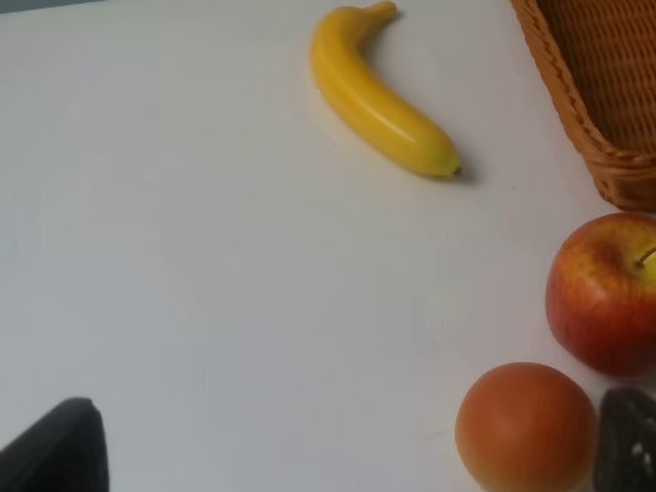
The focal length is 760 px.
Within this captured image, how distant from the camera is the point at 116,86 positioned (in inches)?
22.77

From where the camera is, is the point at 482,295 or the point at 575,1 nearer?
the point at 482,295

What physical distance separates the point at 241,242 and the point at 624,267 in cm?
22.6

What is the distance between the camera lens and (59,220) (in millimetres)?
499

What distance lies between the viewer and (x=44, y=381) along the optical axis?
0.427 meters

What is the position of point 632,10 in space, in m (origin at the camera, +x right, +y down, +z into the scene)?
(0.225, -0.174, 0.563)

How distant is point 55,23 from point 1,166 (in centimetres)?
16.4

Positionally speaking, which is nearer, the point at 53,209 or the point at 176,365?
the point at 176,365

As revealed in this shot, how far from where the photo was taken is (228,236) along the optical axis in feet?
1.585

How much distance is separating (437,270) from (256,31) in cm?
27.1

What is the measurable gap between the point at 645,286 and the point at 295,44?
1.123 ft

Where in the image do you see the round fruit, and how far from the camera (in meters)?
(526,433), 0.339 meters

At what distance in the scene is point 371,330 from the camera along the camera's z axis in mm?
436

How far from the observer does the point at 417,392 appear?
410mm

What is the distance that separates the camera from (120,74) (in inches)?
23.13

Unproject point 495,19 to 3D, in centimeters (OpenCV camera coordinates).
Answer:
(13.2, -17.9, 59.9)

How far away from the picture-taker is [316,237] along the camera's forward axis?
0.478 m

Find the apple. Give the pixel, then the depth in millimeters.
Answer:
[629,292], 365 millimeters

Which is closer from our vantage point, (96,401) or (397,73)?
(96,401)
